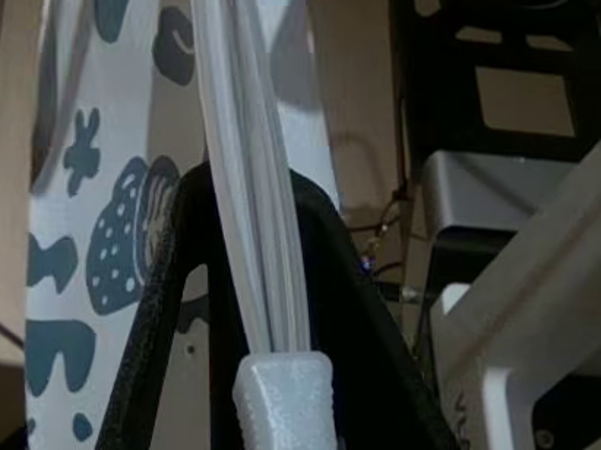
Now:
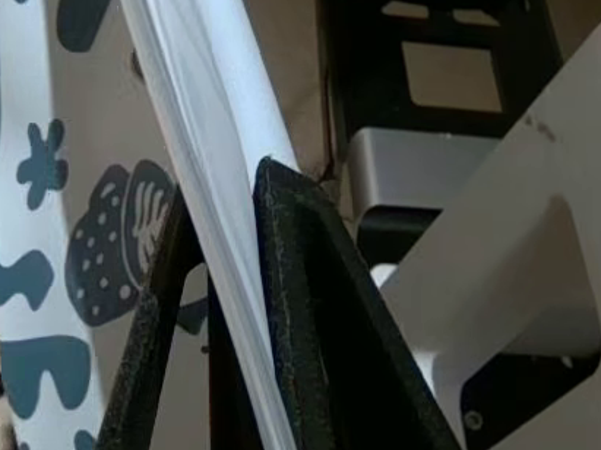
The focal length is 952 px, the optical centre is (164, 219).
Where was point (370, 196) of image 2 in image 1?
[443, 217]
